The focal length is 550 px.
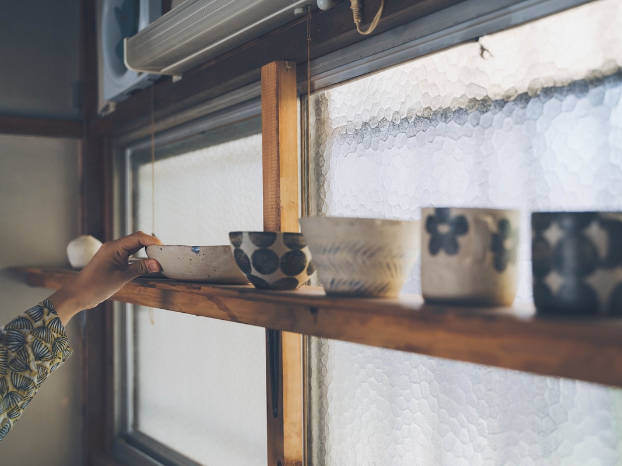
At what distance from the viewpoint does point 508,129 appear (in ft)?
2.89

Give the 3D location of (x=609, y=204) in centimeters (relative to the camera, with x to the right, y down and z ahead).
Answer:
(41, -4, 75)

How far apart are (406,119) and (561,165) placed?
13.1 inches

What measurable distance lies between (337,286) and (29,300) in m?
1.87

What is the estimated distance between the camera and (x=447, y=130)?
978mm

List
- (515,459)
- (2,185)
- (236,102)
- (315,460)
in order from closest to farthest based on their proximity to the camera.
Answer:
(515,459) → (315,460) → (236,102) → (2,185)

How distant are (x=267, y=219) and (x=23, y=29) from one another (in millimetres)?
1706

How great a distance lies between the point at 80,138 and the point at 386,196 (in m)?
1.70

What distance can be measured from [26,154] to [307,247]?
5.89ft

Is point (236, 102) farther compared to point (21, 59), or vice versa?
point (21, 59)

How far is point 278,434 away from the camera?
1222 millimetres

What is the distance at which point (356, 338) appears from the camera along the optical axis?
27.4 inches

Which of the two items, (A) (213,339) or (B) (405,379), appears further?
(A) (213,339)

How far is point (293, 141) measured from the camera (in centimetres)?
120

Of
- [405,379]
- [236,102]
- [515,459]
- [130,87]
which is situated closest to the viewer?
[515,459]

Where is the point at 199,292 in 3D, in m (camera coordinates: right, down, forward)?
(-0.20, 0.11, 1.01)

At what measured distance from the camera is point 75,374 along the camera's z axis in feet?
7.55

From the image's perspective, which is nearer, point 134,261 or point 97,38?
point 134,261

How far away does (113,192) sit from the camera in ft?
7.24

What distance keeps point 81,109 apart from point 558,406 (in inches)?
85.4

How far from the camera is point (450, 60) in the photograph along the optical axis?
0.97 m

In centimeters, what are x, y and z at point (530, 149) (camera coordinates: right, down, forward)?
(34, -13, 85)

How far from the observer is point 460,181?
95 centimetres
